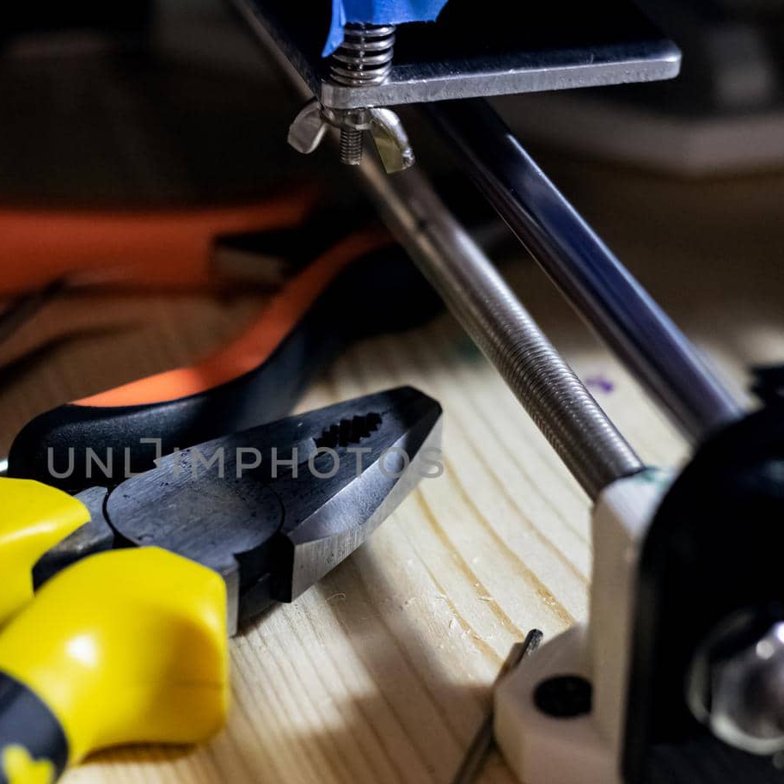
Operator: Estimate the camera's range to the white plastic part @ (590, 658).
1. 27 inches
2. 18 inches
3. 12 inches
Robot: 3.
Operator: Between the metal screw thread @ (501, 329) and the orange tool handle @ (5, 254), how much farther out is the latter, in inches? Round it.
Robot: 3 inches
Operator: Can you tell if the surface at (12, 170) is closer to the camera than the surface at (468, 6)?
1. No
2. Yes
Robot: 1.
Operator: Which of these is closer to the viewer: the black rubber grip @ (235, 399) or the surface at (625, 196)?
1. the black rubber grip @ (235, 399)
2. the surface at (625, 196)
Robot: 1.
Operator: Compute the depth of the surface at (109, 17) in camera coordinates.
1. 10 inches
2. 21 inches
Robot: 2.
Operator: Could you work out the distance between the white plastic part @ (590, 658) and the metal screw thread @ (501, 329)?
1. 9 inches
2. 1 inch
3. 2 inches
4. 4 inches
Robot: 3.
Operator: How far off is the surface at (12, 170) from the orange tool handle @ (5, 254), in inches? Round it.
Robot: 3 inches
